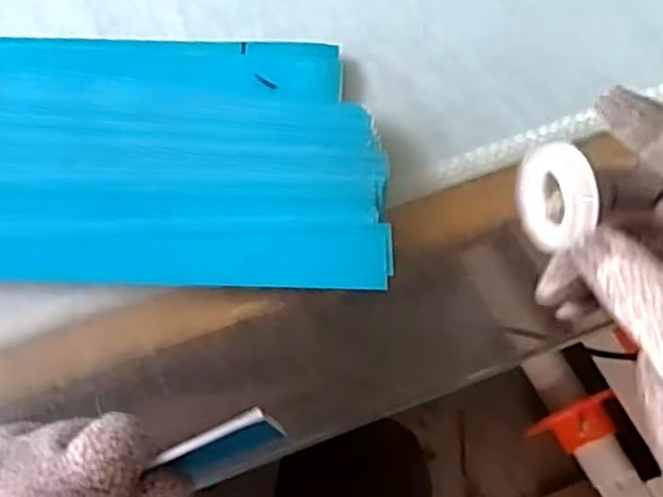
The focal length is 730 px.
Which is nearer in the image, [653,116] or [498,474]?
[653,116]

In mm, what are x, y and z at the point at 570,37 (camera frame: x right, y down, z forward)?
(132, -119, 442)

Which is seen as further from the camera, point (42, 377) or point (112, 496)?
point (42, 377)

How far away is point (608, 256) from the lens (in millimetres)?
286

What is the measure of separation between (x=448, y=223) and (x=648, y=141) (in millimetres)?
107

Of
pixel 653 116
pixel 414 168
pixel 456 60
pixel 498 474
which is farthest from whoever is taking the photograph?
pixel 498 474

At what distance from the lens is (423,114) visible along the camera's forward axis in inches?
16.00

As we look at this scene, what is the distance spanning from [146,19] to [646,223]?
0.286 meters

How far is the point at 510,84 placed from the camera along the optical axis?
0.422 metres

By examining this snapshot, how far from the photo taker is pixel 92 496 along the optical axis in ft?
0.680

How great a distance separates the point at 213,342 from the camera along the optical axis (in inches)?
13.07

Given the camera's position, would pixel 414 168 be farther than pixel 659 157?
Yes

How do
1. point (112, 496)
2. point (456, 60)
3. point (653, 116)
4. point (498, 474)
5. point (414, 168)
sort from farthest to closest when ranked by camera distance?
point (498, 474) > point (456, 60) > point (414, 168) > point (653, 116) > point (112, 496)

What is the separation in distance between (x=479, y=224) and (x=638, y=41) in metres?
0.161

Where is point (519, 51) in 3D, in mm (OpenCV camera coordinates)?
(103, -110, 434)

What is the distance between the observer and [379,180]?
36.5 centimetres

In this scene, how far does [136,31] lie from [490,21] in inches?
8.07

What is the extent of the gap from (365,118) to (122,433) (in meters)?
0.218

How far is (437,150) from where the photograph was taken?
0.396 meters

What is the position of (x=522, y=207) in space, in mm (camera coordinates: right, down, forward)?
(78, -17, 319)

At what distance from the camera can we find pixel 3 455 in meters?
0.212

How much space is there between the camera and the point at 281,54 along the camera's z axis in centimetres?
40.8

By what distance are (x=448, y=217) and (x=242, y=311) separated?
0.113 meters
